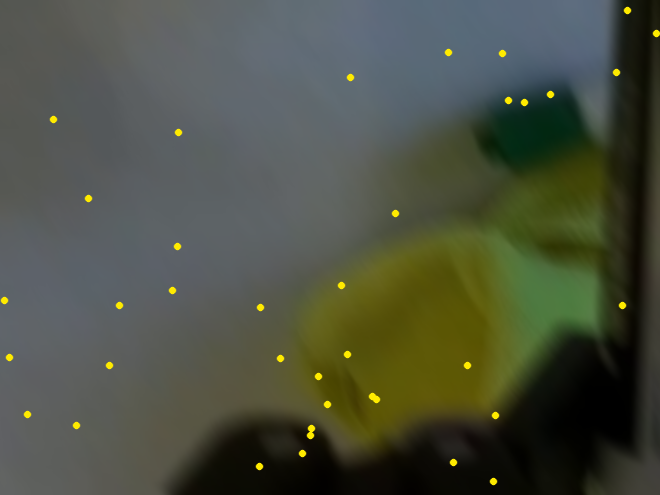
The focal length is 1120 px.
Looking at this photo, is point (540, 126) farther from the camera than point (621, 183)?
Yes.
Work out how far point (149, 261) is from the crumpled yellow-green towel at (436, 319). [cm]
8.7 cm.
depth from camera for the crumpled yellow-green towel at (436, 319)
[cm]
30.4 cm.
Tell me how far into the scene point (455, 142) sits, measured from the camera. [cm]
31.0 cm.
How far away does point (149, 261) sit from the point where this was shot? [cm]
33.1 cm.
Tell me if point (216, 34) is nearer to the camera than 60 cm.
Yes.
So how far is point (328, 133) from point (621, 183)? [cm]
17.8 cm.
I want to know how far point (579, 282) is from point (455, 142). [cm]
5.5 cm.
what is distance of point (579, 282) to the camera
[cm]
28.2 cm.
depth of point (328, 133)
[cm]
30.4 cm.
